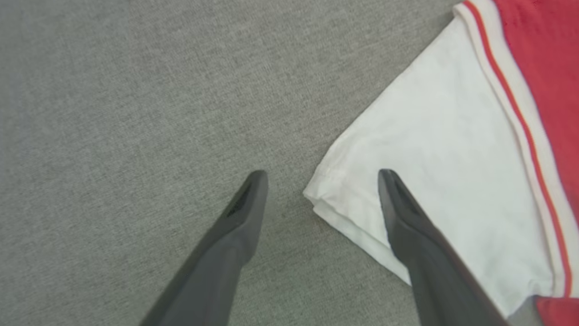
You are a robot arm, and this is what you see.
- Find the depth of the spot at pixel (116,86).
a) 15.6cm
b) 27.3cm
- a) 15.6cm
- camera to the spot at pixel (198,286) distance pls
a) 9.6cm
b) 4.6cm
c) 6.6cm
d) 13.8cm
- c) 6.6cm
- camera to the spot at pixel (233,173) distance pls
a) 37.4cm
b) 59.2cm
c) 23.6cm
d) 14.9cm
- d) 14.9cm
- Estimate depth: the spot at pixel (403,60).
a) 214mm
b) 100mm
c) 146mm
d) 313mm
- c) 146mm
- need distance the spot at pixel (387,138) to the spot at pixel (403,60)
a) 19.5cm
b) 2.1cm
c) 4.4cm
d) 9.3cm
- c) 4.4cm
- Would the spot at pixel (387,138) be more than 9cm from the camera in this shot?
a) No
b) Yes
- b) Yes
